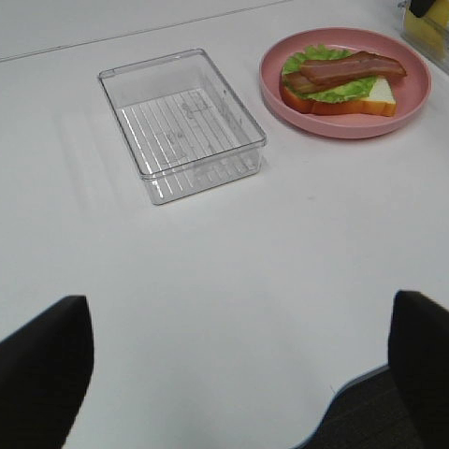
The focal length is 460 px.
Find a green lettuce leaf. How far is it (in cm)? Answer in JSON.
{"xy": [356, 89], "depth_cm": 55.5}
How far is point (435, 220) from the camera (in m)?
0.458
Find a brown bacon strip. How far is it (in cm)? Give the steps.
Pixel: (363, 65)
Edges: (303, 75), (396, 61)
Size in the image = sqrt((396 - 303)^2 + (75 - 61)^2) = 94 px
Actual size ≈ 12.1 cm
Depth = focal length * actual size / size in the image = 460 * 12.1 / 94 = 59.2 cm
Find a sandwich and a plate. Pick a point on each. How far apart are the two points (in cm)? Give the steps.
Sandwich: at (325, 81), depth ≈ 55.4 cm
Plate: at (412, 89), depth ≈ 57.2 cm
Offset across the image ≈ 11.0 cm
Depth offset = 57.2 - 55.4 = 1.8 cm
Straight-line distance = sqrt(offset across the image^2 + depth offset^2) = sqrt(11.0^2 + 1.8^2) = 11.1 cm
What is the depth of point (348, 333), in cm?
38.0
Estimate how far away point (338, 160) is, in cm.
51.5
